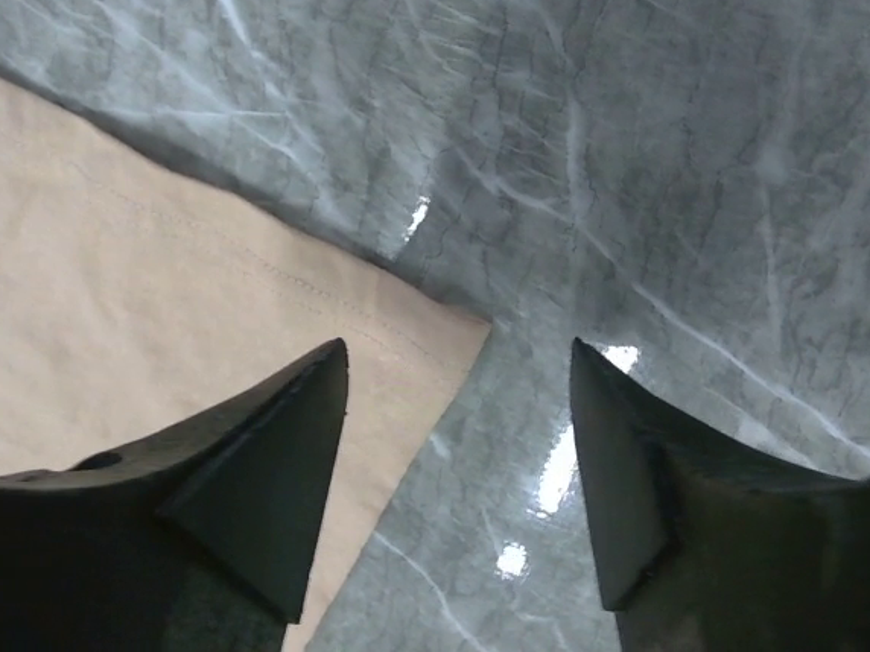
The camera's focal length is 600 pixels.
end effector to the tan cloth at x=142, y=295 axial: 31 millimeters.
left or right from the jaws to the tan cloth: Left.
